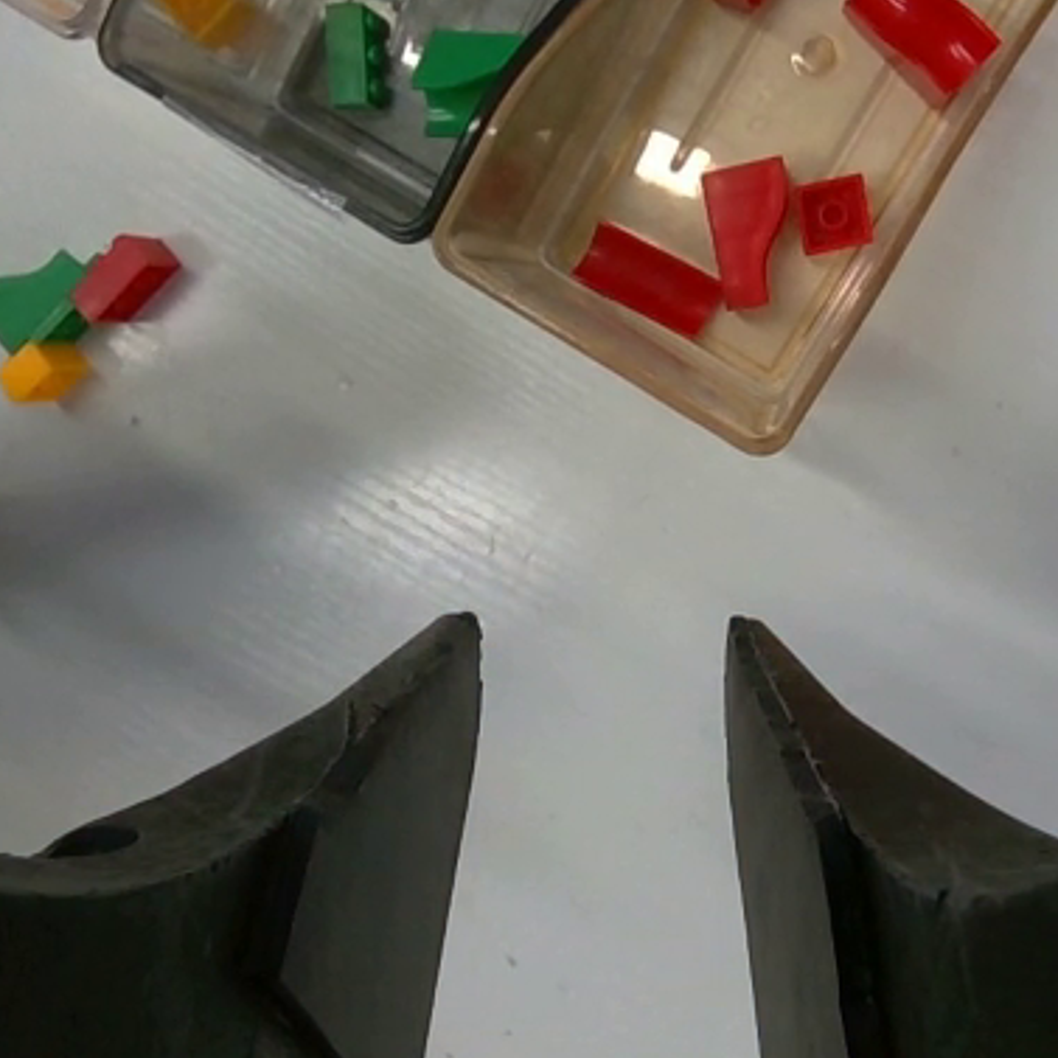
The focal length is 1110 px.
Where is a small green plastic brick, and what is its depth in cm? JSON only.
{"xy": [26, 310], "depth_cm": 28.7}
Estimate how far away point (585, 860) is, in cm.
30.2
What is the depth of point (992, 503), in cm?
26.8
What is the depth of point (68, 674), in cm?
32.0
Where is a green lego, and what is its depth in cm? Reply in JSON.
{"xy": [355, 35], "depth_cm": 26.5}
